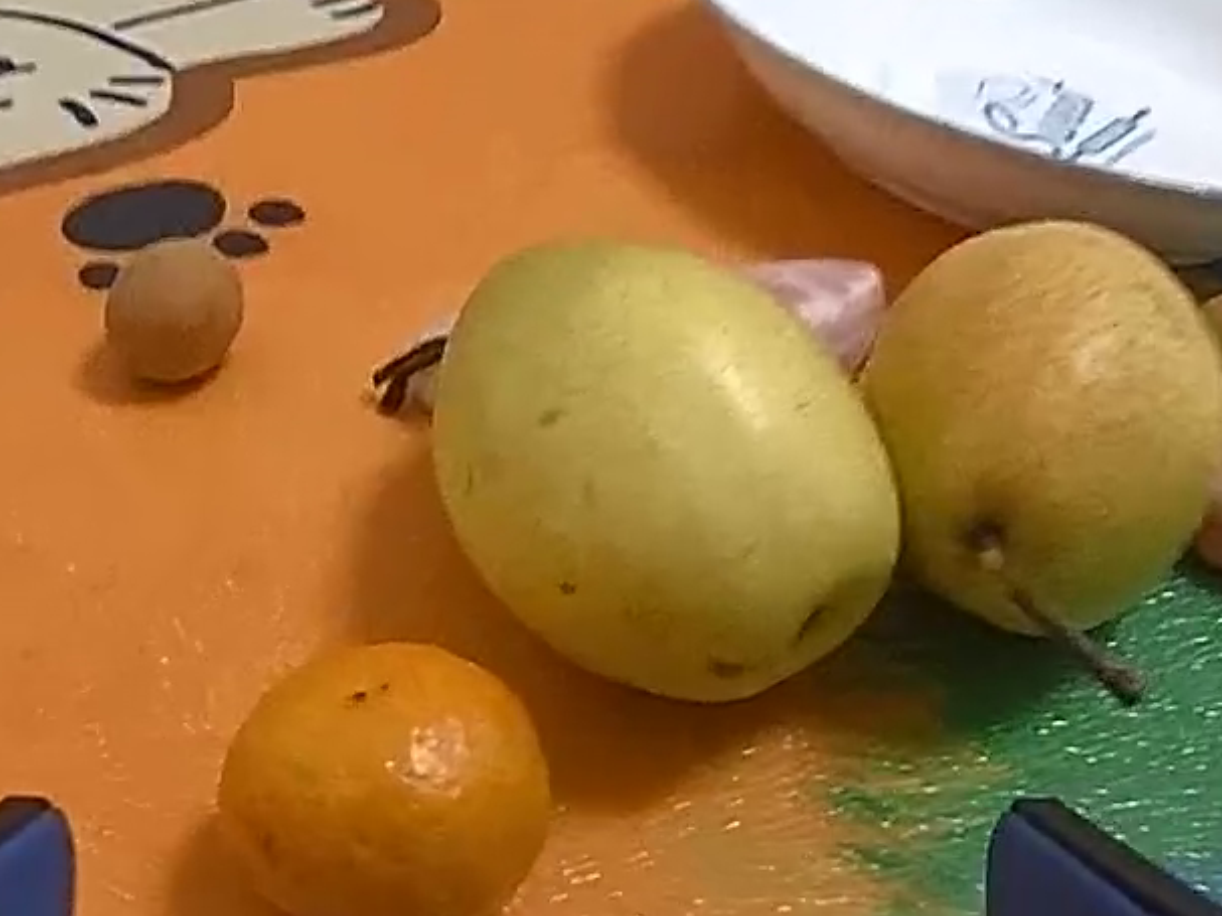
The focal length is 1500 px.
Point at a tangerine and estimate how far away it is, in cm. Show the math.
Pixel: (387, 784)
Endpoints: (254, 706), (522, 878)
Size in pixels = √((522 - 254)² + (878 - 706)²) = 318 px
True size ≈ 3.8 cm
Distance from the camera = focal length · true size / size in pixels = 1500 · 3.8 / 318 = 17.9 cm
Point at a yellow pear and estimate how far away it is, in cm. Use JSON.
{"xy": [667, 484], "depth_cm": 18.9}
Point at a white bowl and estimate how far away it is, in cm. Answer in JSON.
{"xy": [1013, 57], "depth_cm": 40.4}
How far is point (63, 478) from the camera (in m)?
0.26
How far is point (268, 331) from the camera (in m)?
0.29
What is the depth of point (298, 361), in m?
0.29
